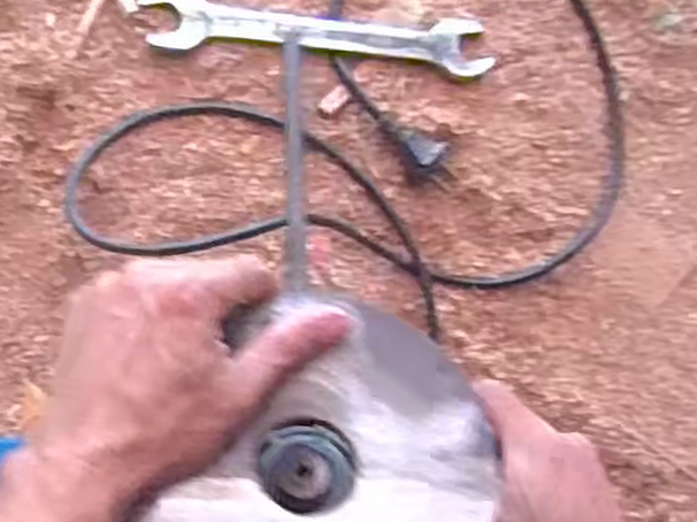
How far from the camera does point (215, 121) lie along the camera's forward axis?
602 mm

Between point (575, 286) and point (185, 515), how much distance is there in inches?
14.88

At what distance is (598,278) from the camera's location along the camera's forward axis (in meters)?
0.660

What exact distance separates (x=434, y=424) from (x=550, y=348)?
280 millimetres

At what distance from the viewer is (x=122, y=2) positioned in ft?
1.951

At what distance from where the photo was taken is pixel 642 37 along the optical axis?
699mm

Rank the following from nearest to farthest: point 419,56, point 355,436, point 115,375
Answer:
point 115,375
point 355,436
point 419,56

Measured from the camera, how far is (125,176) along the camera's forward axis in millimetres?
580

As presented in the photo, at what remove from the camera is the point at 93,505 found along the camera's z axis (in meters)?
0.323

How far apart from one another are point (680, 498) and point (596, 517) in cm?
24.8

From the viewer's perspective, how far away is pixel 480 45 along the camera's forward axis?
665 mm

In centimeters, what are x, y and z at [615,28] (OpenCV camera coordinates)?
(18.6, -16.6, 69.8)

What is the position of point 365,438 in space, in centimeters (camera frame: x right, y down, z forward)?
(0.5, 7.7, 38.4)

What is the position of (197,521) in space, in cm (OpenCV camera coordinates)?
(-6.4, 10.9, 36.1)

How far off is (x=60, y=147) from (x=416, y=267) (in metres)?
0.252

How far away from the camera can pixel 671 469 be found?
0.647 m

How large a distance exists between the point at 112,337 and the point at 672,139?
48.6cm

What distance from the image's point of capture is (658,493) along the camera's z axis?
2.110 ft

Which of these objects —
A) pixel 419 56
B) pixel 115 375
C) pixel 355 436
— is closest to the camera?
pixel 115 375

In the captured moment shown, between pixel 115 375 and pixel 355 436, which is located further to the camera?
pixel 355 436

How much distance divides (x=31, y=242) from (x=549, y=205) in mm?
359

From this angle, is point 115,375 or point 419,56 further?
point 419,56
